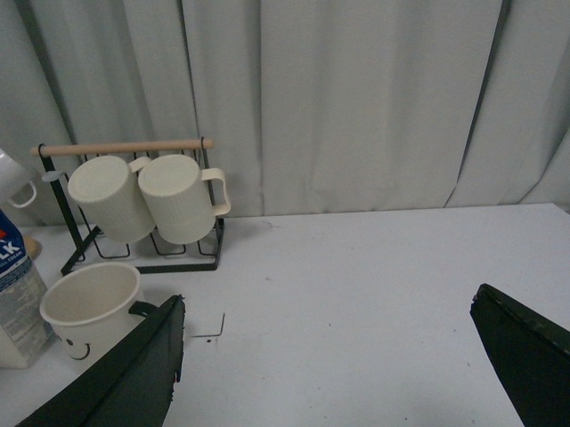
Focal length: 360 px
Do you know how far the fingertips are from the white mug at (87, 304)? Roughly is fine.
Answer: About 38 centimeters from the white mug at (87, 304).
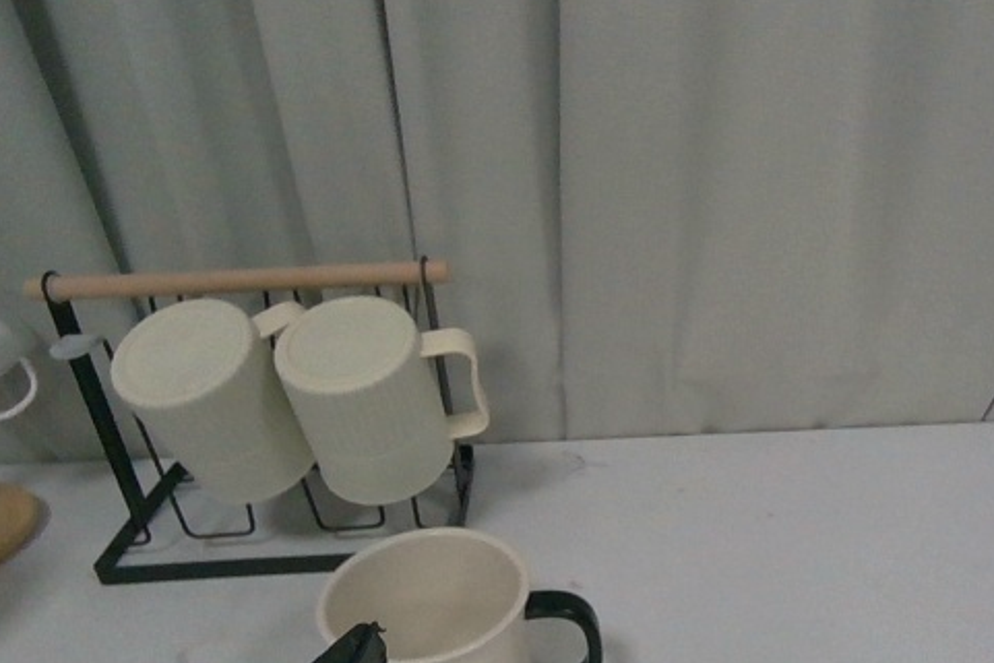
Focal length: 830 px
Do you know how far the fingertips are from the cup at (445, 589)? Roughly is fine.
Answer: About 34 centimeters from the cup at (445, 589).
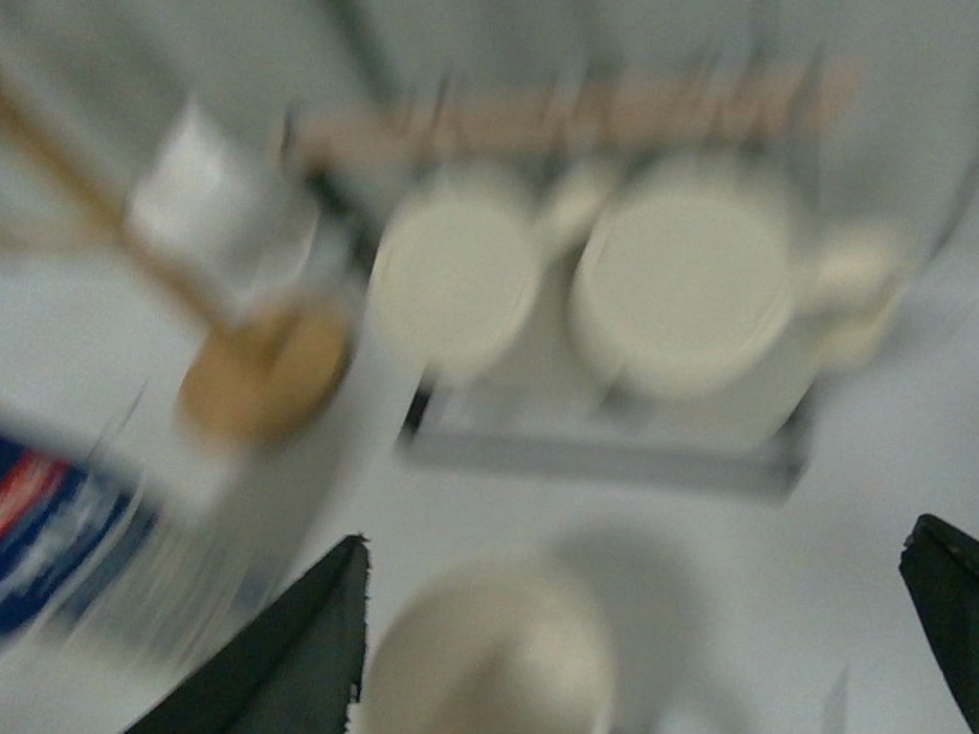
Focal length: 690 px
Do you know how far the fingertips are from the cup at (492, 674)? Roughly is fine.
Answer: About 20 centimeters from the cup at (492, 674).
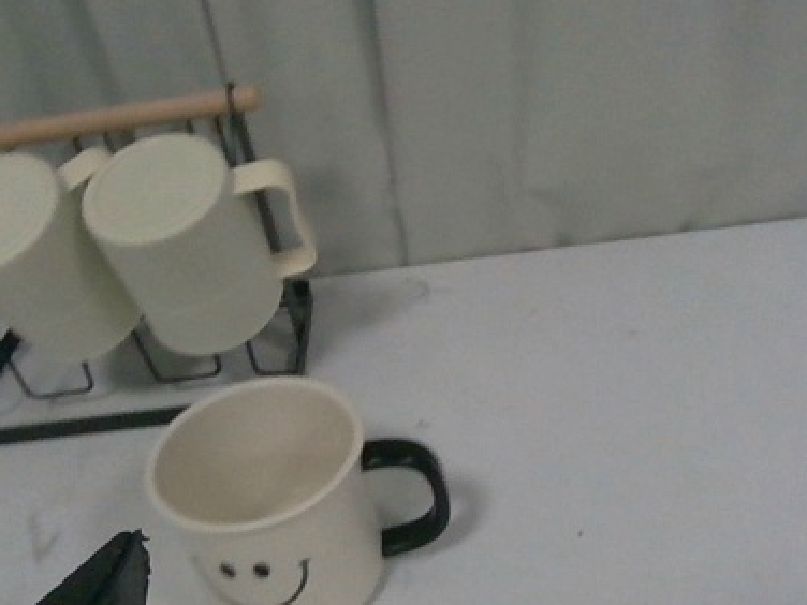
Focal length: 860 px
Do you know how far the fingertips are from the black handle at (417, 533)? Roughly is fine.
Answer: About 30 centimeters from the black handle at (417, 533).
